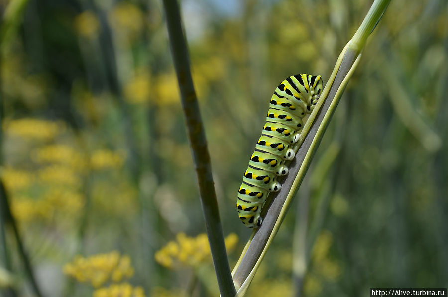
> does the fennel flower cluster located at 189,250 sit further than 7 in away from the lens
yes
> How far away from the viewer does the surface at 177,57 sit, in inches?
7.9 in, roughly.
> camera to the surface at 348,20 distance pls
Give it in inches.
The camera is 15.5 in from the surface at 348,20.
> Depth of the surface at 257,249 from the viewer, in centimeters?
It's 24.4 cm away.
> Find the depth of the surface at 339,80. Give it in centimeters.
Its depth is about 23.9 cm.
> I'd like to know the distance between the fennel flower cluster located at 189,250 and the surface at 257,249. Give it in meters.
They're about 0.061 m apart.
